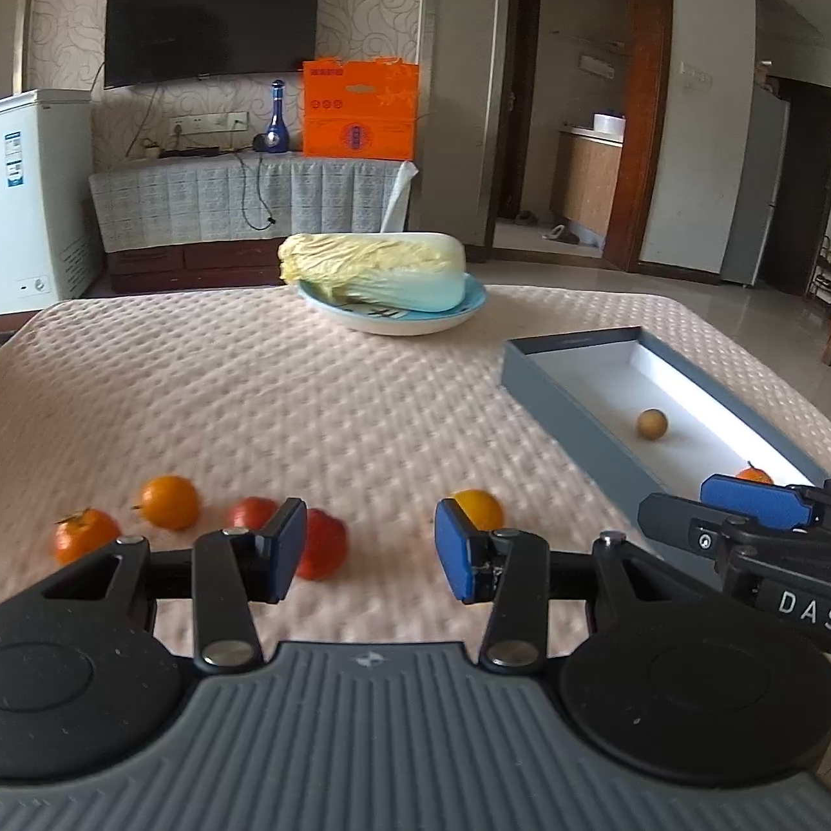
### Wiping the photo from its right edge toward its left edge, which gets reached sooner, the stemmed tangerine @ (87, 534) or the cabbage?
The cabbage.

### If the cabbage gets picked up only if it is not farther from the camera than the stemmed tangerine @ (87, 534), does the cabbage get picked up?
No.

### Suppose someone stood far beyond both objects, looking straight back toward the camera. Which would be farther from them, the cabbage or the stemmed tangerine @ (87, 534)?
The stemmed tangerine.

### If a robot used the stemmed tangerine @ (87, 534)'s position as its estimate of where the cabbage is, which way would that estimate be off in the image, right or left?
Left.

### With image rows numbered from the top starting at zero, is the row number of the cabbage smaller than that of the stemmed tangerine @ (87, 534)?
Yes.

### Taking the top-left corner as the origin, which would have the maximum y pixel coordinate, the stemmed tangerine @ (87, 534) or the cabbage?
The stemmed tangerine.

